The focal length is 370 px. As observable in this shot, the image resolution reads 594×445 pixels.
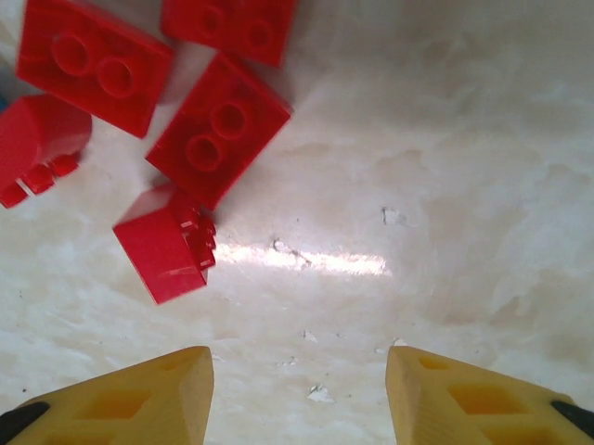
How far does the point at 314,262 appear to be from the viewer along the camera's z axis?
0.174 meters

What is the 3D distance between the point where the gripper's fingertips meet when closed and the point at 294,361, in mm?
114

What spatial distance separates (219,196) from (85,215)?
0.080 m

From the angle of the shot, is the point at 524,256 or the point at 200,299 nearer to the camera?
the point at 524,256

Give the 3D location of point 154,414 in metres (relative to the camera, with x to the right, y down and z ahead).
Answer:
(-0.024, 0.032, 0.060)

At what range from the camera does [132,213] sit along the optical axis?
13.0cm

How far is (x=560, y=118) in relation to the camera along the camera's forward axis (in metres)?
0.139

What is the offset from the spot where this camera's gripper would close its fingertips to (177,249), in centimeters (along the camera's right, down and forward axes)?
(-4.2, -2.7, 3.2)

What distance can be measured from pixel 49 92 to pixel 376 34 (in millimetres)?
118

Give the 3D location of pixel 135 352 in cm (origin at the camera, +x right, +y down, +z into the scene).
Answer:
(-9.2, 7.2, 20.7)

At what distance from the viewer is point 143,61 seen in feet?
0.400

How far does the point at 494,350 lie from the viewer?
0.615ft

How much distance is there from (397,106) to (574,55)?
0.064 meters

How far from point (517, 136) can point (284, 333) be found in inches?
5.54

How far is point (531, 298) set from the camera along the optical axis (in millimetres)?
173

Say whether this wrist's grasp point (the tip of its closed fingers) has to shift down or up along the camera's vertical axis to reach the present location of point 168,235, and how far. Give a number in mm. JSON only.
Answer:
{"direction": "up", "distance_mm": 32}

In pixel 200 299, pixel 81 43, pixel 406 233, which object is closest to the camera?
pixel 81 43

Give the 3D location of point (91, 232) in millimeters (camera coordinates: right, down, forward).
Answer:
(-100, 3, 177)

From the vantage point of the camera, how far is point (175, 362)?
0.262 ft

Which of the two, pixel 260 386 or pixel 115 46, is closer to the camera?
pixel 115 46

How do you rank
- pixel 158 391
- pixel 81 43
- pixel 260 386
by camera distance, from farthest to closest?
pixel 260 386, pixel 81 43, pixel 158 391

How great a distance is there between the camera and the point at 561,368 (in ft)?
0.620

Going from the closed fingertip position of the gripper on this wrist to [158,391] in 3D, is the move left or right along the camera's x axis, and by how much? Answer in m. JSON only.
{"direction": "left", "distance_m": 0.027}

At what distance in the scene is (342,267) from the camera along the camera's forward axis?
0.174 m

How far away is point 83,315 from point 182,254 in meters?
0.114

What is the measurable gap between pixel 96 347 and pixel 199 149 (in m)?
0.146
